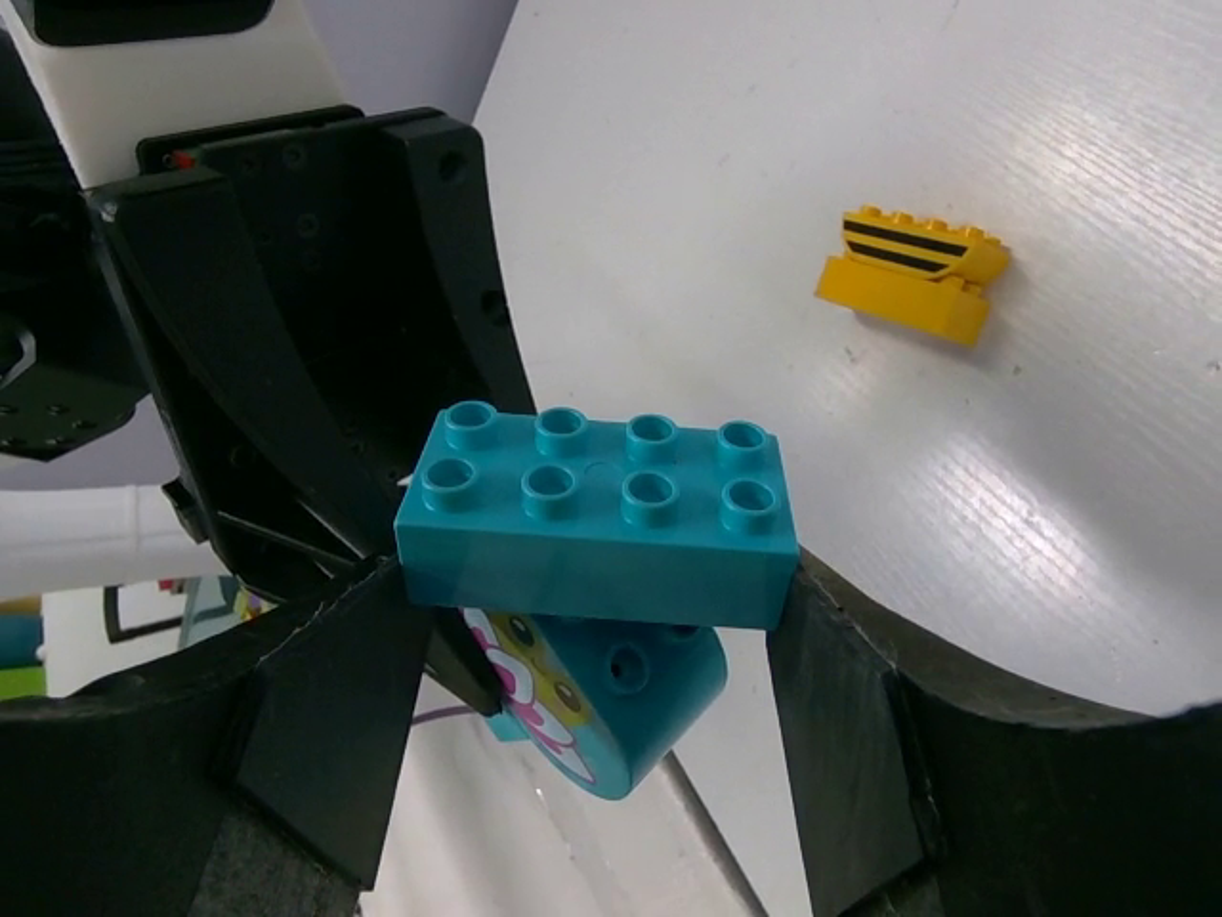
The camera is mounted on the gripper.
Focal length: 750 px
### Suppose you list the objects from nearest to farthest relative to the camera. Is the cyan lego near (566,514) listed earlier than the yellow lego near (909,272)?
Yes

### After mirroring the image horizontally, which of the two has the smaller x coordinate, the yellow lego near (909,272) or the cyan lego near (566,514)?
The yellow lego

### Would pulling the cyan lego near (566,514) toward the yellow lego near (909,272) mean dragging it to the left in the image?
No

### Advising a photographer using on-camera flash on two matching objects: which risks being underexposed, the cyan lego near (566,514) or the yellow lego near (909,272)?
The yellow lego

